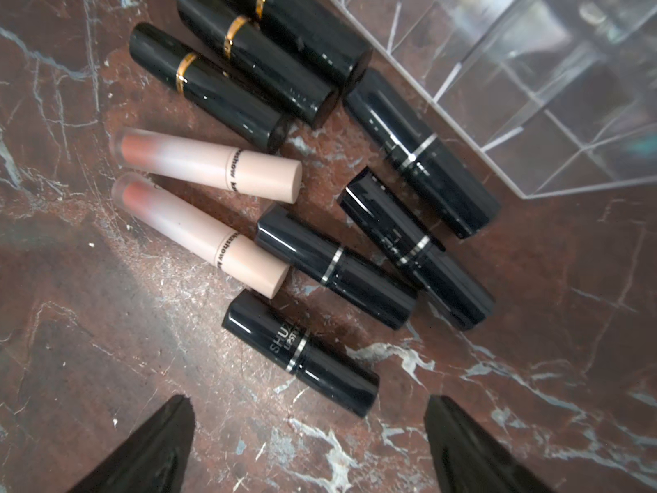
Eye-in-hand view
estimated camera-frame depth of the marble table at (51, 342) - 15.4 centimeters
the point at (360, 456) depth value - 14.4 centimeters
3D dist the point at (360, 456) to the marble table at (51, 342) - 18.9 centimeters
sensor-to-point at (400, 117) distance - 11.4 centimeters
